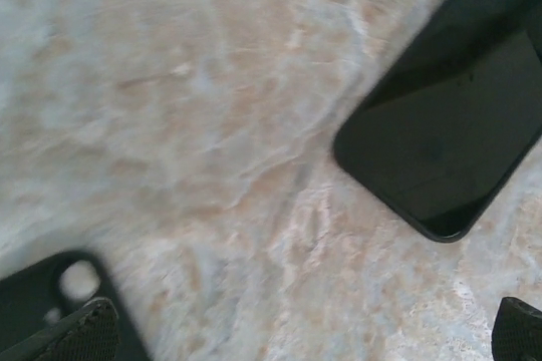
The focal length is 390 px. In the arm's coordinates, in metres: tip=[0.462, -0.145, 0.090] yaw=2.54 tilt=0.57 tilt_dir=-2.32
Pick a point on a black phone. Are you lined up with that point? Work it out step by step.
Black phone: pixel (460, 108)
Where the gripper would land: (288, 274)
Gap right in the picture ~ 0.077 m
Gap up in the picture ~ 0.073 m
Picture right, in the arm's axes = (cos(yaw), sin(yaw)) = (cos(2.54), sin(2.54)) = (-0.824, 0.566)
Picture up, in the arm's axes = (-sin(yaw), cos(yaw)) = (-0.566, -0.824)
Move = gap right * picture right + gap up * picture up = 0.077 * (-0.824, 0.566) + 0.073 * (-0.566, -0.824) = (-0.105, -0.017) m
Goal = tip + move = (0.462, -0.145) + (-0.105, -0.017) = (0.357, -0.162) m
Distance to move = sqrt((-0.105)**2 + (-0.017)**2) = 0.106 m
Lined up (within 0.02 m)? 0.106 >= 0.02, so no
